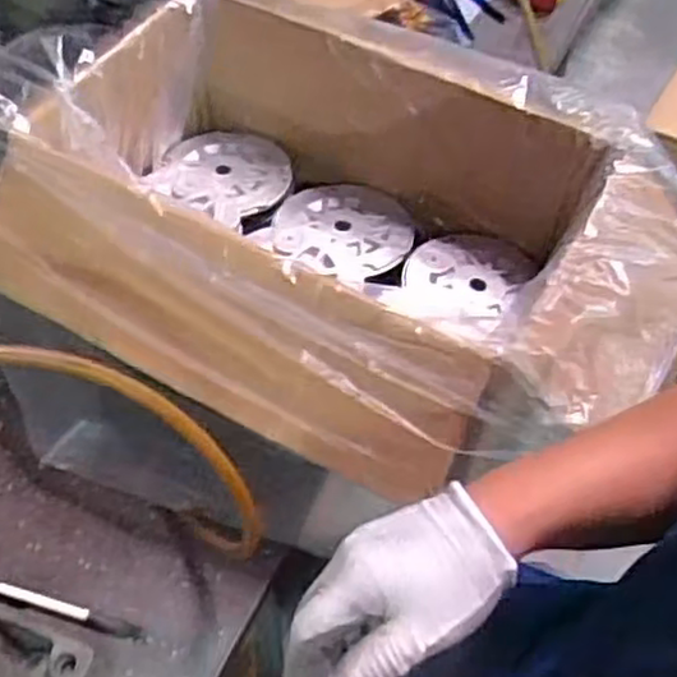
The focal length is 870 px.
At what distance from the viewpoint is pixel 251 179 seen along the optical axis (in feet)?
2.878

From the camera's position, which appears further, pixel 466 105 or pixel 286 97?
pixel 286 97

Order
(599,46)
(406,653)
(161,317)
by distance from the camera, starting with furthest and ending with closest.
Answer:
(599,46), (161,317), (406,653)

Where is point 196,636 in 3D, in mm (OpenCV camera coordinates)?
(-112, 235, 687)

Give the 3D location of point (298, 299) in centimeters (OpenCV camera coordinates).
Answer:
(-2.8, -2.8, 61.4)

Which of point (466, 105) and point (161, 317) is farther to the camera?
point (466, 105)

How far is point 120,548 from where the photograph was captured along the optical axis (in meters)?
0.726

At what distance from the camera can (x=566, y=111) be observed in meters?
0.714

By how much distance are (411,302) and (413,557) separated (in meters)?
0.382

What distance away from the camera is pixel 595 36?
2035 mm

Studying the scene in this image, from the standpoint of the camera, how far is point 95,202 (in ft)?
2.210

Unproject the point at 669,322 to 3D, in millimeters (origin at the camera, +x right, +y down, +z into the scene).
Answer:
(256, -12, 668)

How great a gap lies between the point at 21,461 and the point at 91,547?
11.3 centimetres

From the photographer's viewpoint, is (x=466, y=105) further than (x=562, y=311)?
Yes

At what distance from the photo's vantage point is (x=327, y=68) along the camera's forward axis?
0.812 metres

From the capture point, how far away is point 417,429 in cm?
59.9

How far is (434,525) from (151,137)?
61.0cm

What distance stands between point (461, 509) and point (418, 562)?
3.7 centimetres

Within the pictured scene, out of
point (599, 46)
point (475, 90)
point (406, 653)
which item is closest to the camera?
point (406, 653)

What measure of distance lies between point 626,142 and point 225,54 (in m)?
0.401

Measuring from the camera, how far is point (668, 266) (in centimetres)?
68.9

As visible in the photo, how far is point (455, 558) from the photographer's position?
43.1 cm

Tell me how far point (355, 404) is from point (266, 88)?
41.3cm
